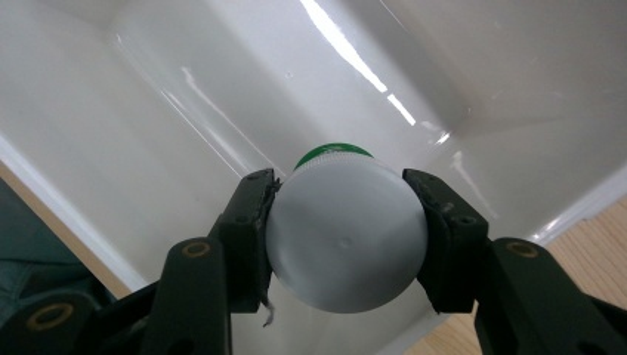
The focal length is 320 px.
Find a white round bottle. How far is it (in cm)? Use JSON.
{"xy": [345, 222], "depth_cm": 8.0}
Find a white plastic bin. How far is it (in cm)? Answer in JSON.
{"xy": [184, 82], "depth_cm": 22.3}
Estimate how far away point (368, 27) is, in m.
0.208
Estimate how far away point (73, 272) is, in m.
0.439
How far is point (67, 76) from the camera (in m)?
0.161
